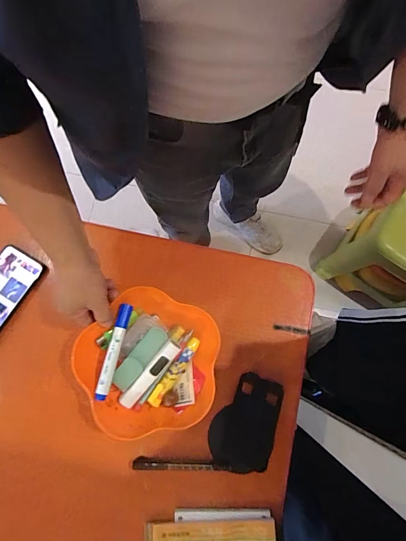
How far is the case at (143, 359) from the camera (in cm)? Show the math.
Edge pixels: (163, 329), (116, 386)
Real size across the line of sight: about 10.3 cm
Apparent size = sqrt((163 - 116)^2 + (386 - 329)^2) = 74 px
Focal length: about 340 px
Depth = focal length * real size / apparent size = 340 * 10.3 / 74 = 47.3 cm
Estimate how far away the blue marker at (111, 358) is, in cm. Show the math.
Edge pixels: (127, 303), (98, 400)
Real size across the line of sight: about 13.8 cm
Apparent size = sqrt((127 - 98)^2 + (400 - 303)^2) = 101 px
Depth = focal length * real size / apparent size = 340 * 13.8 / 101 = 46.5 cm
